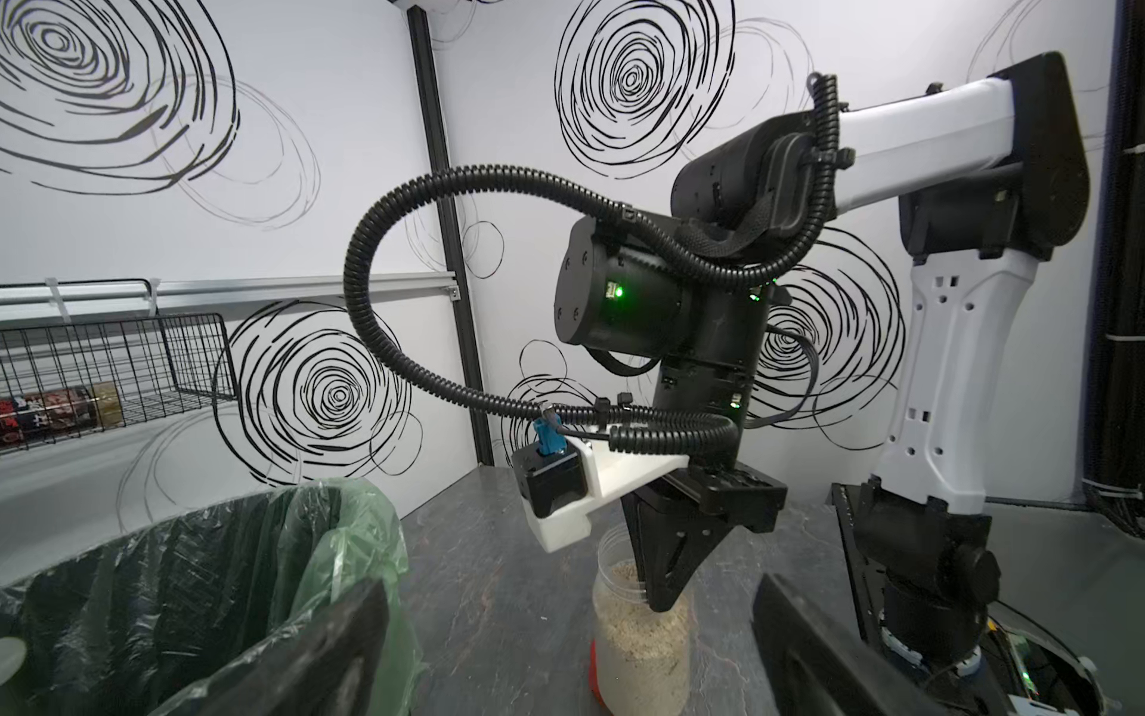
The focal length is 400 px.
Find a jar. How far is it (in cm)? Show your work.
Position in the image: (641, 639)
Opposite edges: (595, 620), (693, 620)
Apparent size = 693 - 595 = 98 px
Actual size ≈ 7.0 cm
Distance = focal length * actual size / apparent size = 400 * 7.0 / 98 = 28.6 cm
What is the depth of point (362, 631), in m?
0.084
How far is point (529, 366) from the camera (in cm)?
90.9
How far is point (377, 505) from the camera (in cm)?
23.4
